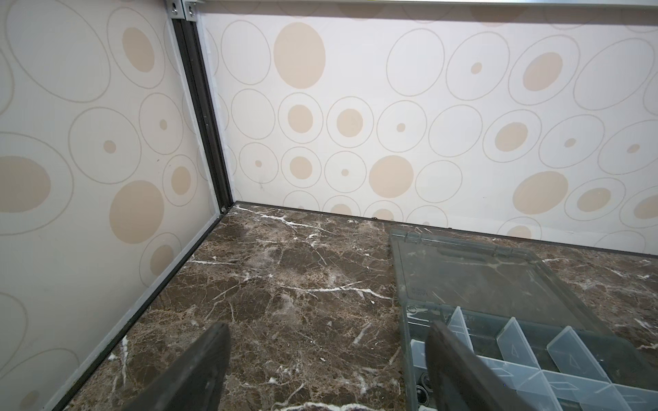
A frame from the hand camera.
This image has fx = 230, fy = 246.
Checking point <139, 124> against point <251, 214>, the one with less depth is point <139, 124>.
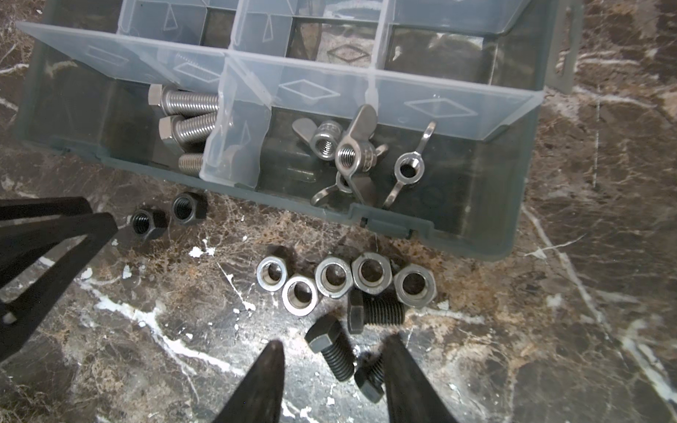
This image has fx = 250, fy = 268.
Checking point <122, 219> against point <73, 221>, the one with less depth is point <73, 221>.
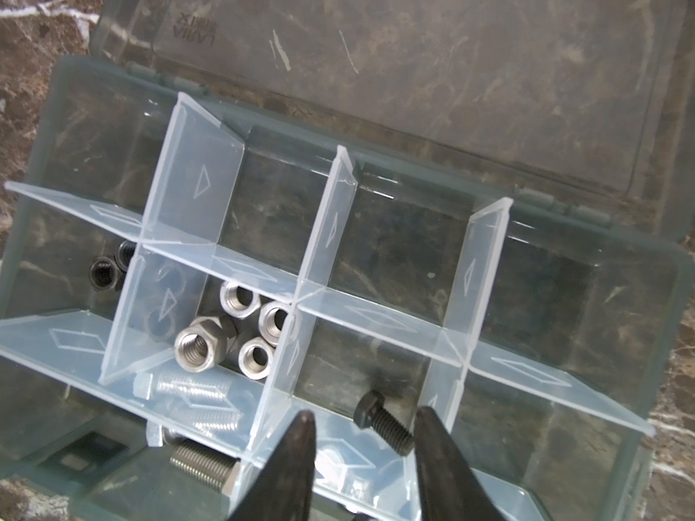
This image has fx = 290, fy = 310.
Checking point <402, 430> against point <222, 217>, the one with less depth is point <402, 430>.
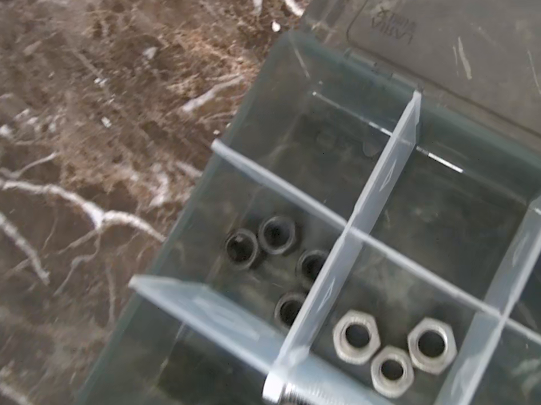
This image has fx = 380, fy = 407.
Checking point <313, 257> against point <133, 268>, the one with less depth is point <313, 257>.
